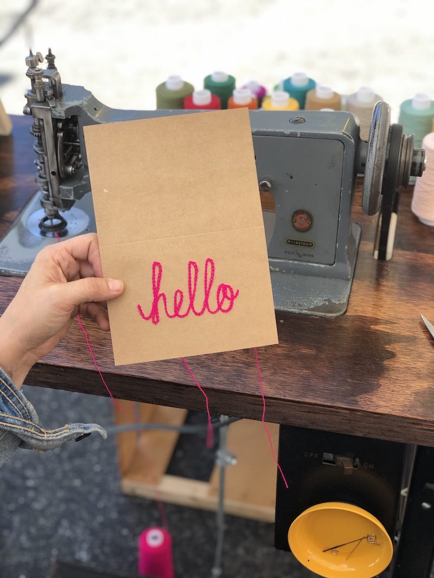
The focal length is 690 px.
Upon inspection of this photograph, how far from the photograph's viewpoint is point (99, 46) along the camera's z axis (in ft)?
15.1

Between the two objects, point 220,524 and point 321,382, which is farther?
point 220,524

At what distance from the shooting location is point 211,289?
0.94 m

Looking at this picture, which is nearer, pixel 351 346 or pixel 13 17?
pixel 351 346

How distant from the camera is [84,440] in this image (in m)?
2.28

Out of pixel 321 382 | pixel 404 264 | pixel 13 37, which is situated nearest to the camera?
pixel 321 382

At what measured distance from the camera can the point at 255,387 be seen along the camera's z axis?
3.49 ft

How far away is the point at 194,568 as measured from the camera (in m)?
1.97

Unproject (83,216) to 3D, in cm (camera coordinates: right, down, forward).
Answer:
(-26, -14, 136)

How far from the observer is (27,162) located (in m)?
1.59

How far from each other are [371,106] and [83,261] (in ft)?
2.67

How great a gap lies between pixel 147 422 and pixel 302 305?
113 centimetres

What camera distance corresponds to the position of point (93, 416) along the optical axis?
92.3 inches

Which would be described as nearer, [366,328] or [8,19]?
[366,328]

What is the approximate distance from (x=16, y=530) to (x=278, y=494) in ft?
3.96

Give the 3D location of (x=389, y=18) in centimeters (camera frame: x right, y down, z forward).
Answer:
(117, -184, 466)

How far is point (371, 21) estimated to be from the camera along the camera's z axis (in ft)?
15.7

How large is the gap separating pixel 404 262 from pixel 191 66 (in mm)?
3341

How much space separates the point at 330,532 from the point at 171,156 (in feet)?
2.07

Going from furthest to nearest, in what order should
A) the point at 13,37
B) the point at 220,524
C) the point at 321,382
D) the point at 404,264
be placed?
the point at 13,37
the point at 220,524
the point at 404,264
the point at 321,382

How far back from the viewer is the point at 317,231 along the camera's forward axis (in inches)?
47.3

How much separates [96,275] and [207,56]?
371cm

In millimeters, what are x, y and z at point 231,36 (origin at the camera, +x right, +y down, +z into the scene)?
(101, -1712, 4645)
